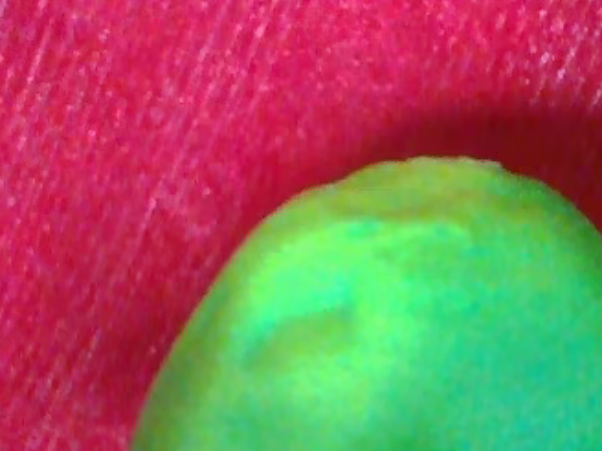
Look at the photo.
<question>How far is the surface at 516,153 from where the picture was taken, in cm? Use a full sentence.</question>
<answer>The distance from the camera to the surface at 516,153 is 14.0 cm.</answer>
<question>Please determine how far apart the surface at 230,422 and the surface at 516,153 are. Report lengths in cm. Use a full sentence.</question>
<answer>Measured in 3D, the distance from the surface at 230,422 to the surface at 516,153 is 6.0 cm.</answer>
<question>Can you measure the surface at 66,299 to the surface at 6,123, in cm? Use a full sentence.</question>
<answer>A straight line from the surface at 66,299 to the surface at 6,123 would be 2.4 cm long.</answer>
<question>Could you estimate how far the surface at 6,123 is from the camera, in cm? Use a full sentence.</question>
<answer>From the lens, the surface at 6,123 is about 14.7 cm away.</answer>
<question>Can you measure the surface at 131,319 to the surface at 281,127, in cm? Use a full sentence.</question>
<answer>The real-world distance between the surface at 131,319 and the surface at 281,127 is approximately 3.2 cm.</answer>
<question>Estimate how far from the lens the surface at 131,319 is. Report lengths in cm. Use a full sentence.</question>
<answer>In camera coordinates, the surface at 131,319 has a depth of 14.9 cm.</answer>
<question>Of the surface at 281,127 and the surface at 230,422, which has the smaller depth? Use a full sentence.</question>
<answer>Between the surface at 281,127 and the surface at 230,422, the one that comes first in depth is the surface at 230,422.</answer>
